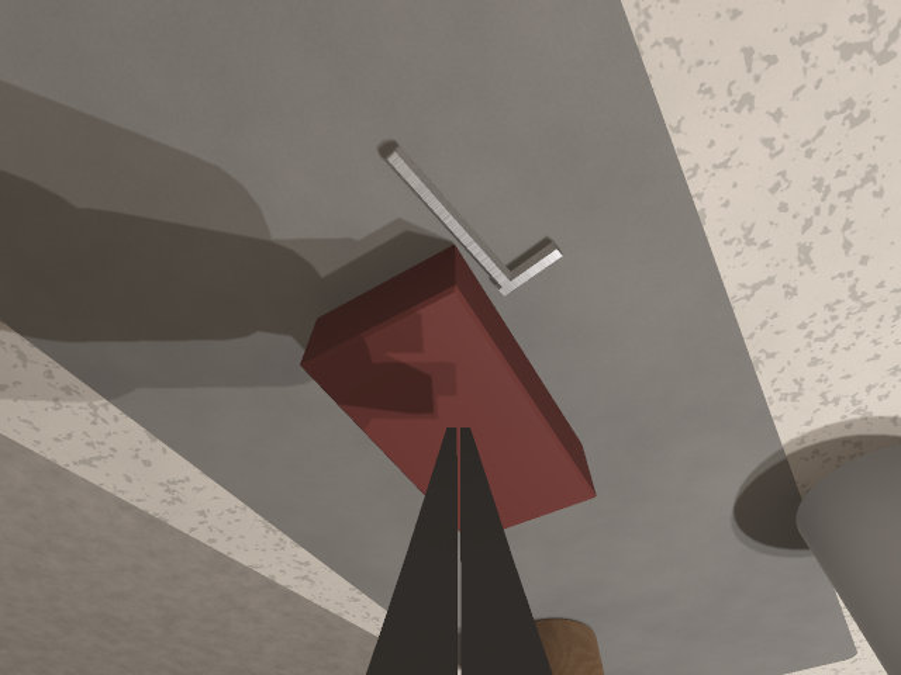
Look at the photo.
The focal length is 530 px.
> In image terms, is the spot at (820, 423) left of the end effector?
No
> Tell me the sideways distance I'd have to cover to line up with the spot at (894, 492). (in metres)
0.166 metres right
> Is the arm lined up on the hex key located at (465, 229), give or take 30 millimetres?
No
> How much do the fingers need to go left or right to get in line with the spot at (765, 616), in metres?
0.170 metres right
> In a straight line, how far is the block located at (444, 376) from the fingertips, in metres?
Approximately 0.020 metres
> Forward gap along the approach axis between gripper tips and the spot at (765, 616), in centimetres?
Approximately 4.3 centimetres
